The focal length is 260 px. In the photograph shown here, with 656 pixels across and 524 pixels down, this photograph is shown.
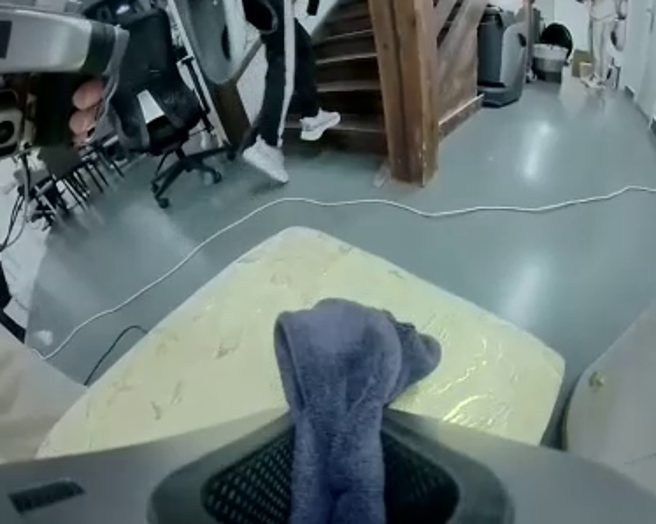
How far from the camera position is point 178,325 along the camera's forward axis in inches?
7.27

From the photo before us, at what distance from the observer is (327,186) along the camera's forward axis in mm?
1199

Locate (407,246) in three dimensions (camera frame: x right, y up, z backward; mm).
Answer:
(250, 51, -814)

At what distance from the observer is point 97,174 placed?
2.794 m

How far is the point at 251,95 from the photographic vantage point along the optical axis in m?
1.745

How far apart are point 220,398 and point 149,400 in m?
0.056

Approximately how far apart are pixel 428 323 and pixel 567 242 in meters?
0.872

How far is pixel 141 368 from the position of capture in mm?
162

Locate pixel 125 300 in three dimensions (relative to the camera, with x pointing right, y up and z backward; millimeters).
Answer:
(-857, -153, -962)

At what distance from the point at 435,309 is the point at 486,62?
7.086 ft

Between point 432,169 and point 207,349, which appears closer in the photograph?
point 207,349

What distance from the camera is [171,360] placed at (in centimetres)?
16.2

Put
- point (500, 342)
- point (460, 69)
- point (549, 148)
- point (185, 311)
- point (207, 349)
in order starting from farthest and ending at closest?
1. point (460, 69)
2. point (549, 148)
3. point (185, 311)
4. point (207, 349)
5. point (500, 342)

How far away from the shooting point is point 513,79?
5.011ft

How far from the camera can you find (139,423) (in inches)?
5.13

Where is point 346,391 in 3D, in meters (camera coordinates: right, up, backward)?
(0.006, -0.044, -0.084)

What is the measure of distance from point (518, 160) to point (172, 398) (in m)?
1.453

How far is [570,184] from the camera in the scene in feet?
2.802

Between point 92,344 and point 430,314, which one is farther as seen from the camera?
point 92,344

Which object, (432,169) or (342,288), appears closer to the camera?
(342,288)

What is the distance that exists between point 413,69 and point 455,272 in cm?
67.3

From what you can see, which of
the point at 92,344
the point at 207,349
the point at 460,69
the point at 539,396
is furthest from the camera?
the point at 460,69

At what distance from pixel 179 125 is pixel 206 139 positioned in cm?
71.9
